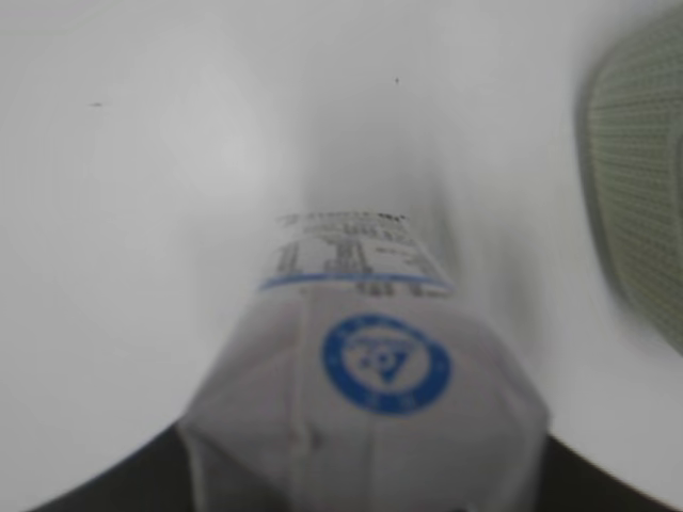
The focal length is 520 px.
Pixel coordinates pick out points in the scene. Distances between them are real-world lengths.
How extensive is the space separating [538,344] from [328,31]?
169 millimetres

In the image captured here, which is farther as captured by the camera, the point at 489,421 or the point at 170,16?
the point at 170,16

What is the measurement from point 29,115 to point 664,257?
0.241 meters

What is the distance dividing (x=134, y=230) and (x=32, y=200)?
4.3 centimetres

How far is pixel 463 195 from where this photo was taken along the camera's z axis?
0.758 feet

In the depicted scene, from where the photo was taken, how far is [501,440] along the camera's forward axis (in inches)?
3.07

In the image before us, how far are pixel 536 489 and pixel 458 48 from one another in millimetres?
190

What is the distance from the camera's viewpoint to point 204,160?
0.726 feet

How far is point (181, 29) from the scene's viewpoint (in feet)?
0.689

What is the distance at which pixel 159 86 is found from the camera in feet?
0.702

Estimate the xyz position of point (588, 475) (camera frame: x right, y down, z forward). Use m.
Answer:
(0.032, 0.031, 0.070)

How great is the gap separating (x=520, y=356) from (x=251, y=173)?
5.94 inches

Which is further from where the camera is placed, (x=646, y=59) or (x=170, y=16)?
(x=170, y=16)

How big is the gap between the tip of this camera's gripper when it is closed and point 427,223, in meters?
0.125

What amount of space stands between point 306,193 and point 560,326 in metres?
0.134

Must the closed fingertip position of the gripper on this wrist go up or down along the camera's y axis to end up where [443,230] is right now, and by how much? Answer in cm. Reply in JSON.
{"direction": "up", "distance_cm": 3.7}

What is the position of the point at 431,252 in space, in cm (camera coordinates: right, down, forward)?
(3.9, 0.5, 23.6)

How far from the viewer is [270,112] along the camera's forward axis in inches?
8.61

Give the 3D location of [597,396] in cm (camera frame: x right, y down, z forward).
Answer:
(12.2, 7.5, 25.6)

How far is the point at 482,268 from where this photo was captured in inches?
9.40

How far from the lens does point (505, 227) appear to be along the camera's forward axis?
23.5 centimetres

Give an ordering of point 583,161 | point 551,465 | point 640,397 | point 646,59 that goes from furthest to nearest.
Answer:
point 640,397
point 583,161
point 646,59
point 551,465

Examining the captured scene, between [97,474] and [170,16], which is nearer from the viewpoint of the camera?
[170,16]

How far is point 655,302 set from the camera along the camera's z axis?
0.627ft

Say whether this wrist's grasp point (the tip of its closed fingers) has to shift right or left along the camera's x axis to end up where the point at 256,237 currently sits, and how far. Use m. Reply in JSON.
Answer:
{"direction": "left", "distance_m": 0.041}

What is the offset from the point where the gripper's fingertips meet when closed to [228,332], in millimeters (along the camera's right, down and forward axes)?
(-55, 9, 117)

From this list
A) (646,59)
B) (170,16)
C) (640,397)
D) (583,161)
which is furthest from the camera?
(640,397)
